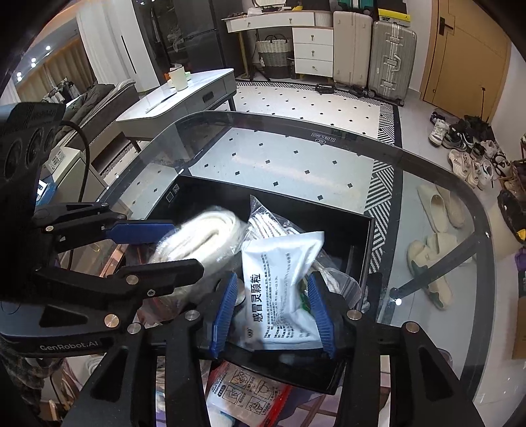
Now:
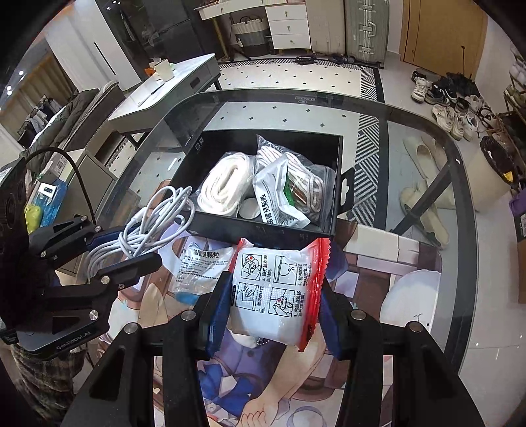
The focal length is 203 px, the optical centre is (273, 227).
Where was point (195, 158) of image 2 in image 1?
[165, 211]
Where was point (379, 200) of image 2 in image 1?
[386, 253]
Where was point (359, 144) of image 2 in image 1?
[371, 188]
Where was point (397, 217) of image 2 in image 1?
[402, 274]
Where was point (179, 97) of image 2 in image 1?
[188, 111]
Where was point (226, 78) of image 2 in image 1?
[242, 96]
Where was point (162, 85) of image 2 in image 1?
[174, 94]
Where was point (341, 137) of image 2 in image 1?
[373, 220]
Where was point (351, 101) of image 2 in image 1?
[377, 148]
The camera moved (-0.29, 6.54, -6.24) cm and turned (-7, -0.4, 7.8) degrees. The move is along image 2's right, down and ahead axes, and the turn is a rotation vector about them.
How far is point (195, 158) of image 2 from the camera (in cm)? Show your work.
Same point in image 1: (165, 211)
Lens distortion: too large to triangulate
Depth by eye ≈ 23.1 cm
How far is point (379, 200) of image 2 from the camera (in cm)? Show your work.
Same point in image 1: (386, 253)
Lens distortion: too large to triangulate
Depth by eye ≈ 69.8 cm
